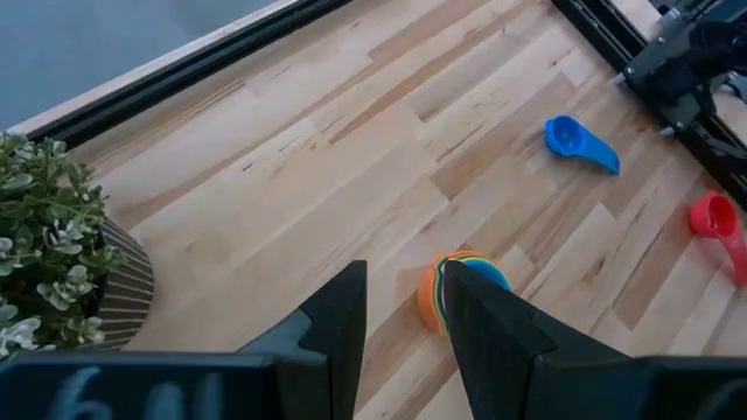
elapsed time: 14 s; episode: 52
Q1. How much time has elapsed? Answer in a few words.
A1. 14 seconds

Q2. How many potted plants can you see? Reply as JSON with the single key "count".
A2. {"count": 1}

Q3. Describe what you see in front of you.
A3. I'm looking down at a wooden tabletop with a leafy plant in a ridged pot on the left and my dark gripper fingers at the bottom. Near my fingers is a round, rainbow-striped object, and further right are a blue scoop and a red scoop. Some dark equipment is at the upper right.

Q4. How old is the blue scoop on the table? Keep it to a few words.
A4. Can't tell from the photo.

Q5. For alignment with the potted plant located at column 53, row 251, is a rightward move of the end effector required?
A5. No.

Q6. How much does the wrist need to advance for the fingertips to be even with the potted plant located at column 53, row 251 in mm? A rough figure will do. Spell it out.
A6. Sixty-four millimetres.

